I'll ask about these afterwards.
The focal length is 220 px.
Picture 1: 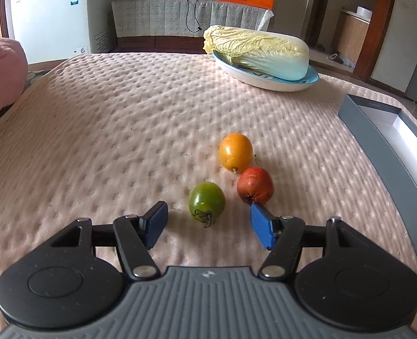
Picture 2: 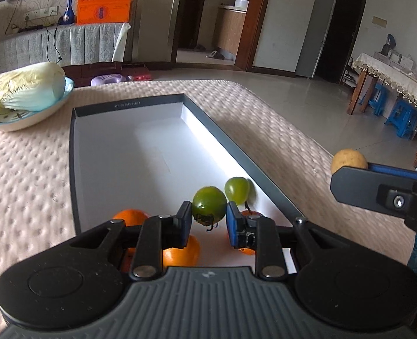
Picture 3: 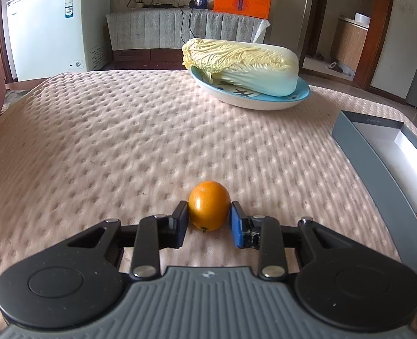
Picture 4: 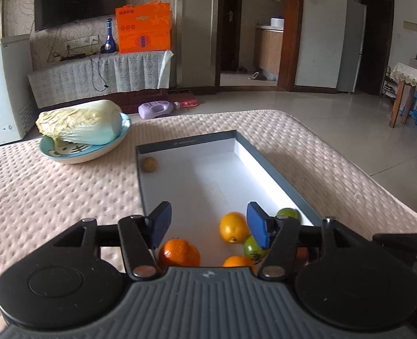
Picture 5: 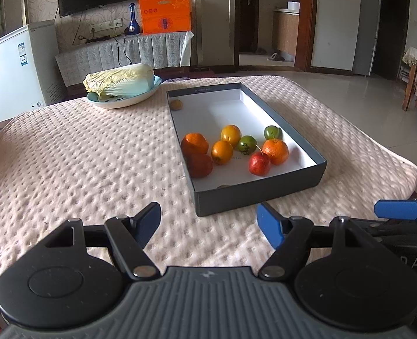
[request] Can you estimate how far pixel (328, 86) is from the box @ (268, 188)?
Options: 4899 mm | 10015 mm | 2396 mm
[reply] 2396 mm
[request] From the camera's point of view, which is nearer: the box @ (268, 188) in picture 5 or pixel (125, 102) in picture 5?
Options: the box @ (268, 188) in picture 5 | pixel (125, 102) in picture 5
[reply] the box @ (268, 188) in picture 5
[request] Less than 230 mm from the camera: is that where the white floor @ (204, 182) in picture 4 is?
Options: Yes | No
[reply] No
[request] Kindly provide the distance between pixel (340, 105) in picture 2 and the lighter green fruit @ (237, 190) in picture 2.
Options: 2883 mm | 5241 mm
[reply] 2883 mm
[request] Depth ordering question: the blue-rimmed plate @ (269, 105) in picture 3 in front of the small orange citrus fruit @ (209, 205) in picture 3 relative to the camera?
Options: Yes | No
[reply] No
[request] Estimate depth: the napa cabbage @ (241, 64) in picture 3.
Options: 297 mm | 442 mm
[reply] 297 mm
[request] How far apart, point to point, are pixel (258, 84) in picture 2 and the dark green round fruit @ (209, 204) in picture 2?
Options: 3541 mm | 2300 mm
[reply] 2300 mm
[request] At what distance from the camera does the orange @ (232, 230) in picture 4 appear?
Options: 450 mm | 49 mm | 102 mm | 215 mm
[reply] 215 mm
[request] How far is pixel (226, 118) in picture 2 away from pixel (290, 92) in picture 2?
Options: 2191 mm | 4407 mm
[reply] 2191 mm
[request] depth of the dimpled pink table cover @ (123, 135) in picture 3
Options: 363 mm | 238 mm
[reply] 238 mm
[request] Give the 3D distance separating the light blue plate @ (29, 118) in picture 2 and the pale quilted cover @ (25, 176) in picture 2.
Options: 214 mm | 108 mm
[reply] 108 mm
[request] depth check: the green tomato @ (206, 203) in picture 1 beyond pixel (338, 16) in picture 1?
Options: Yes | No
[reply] No
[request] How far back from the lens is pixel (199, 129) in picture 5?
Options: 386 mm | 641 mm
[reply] 386 mm
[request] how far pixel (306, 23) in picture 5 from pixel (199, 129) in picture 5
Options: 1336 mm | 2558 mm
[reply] 2558 mm
